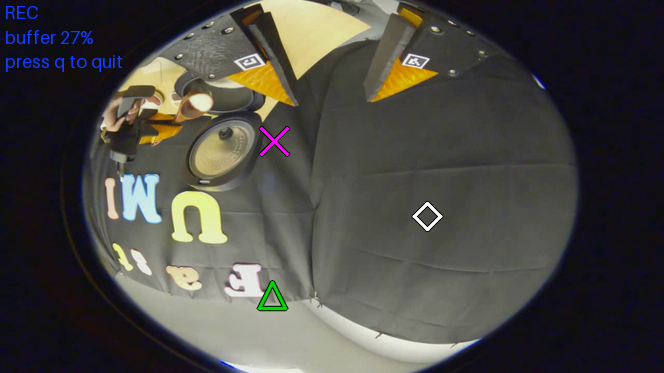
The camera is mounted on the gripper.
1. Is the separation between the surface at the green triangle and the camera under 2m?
Yes.
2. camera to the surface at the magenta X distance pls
0.908m.
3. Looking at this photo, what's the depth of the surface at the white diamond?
0.504m.
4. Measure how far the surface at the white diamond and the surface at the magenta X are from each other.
0.891m.
